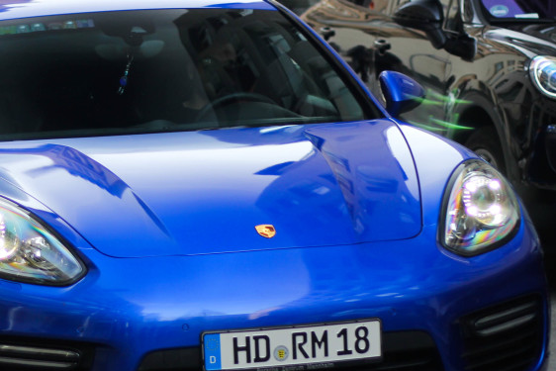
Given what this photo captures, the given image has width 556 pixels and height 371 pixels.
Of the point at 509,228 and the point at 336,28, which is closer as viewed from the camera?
the point at 509,228

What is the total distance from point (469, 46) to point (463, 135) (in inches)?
16.5

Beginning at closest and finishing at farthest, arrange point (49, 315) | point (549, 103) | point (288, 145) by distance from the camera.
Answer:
point (49, 315)
point (288, 145)
point (549, 103)

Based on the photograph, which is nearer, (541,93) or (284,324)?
(284,324)

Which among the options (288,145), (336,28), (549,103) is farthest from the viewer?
(336,28)

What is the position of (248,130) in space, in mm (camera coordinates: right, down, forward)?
(-94, -178, 5860)

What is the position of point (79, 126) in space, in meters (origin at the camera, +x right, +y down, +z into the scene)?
(-0.63, -0.19, 5.82)

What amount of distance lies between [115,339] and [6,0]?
2.18 m

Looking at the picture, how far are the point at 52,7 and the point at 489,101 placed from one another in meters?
2.73

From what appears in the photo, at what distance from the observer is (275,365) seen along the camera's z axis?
4785mm

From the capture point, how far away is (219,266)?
4866 millimetres

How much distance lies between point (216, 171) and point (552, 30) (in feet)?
11.8

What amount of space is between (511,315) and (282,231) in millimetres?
702

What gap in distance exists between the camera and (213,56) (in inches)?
243

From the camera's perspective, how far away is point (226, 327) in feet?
15.6

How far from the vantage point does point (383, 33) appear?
9.83 m

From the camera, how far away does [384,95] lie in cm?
633

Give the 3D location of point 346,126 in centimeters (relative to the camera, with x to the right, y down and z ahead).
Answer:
(22, -19, 592)

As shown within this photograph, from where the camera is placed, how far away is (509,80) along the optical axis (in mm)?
8244

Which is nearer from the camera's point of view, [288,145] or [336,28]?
[288,145]

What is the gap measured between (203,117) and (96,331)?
137 centimetres

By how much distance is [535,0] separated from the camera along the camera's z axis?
907 cm

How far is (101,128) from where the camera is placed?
19.1ft
